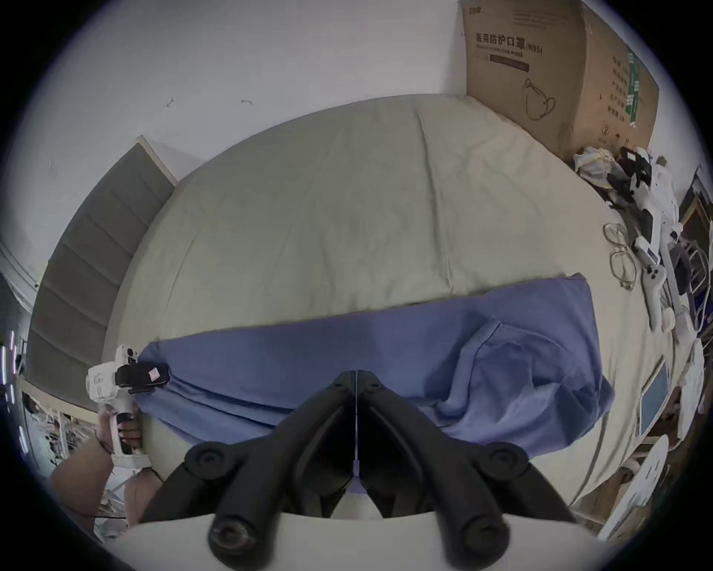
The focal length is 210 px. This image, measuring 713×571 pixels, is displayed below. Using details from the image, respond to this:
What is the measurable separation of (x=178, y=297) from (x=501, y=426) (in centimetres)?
50.1

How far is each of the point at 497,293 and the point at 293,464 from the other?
22.4 cm

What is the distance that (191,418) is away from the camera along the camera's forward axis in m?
0.189

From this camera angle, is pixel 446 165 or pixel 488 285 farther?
pixel 446 165

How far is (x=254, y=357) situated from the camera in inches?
8.48

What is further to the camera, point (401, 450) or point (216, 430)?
point (216, 430)

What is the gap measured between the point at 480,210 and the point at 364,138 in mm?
328

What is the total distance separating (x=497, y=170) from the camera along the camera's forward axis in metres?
0.288

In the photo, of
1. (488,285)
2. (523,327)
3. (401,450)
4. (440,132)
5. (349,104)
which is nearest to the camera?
(401,450)

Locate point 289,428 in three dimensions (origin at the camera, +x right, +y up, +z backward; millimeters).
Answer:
(-21, -44, -54)

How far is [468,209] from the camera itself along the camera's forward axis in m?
0.256

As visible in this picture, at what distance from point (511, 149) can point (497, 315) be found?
41.4cm

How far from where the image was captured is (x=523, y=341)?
6.06 inches

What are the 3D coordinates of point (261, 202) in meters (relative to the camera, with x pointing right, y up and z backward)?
(-0.186, 0.164, -0.368)

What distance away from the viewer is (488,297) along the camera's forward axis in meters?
0.189

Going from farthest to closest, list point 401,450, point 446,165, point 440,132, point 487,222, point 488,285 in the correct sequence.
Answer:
point 440,132 > point 446,165 > point 487,222 > point 488,285 > point 401,450

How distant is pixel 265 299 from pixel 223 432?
17.7cm

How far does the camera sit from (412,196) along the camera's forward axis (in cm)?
28.7

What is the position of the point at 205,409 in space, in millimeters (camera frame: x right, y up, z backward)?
(-192, -157, -193)

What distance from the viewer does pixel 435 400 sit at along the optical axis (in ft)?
0.523

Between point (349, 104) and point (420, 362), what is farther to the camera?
point (349, 104)

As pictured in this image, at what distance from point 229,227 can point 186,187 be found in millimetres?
625

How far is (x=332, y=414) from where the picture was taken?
0.213ft
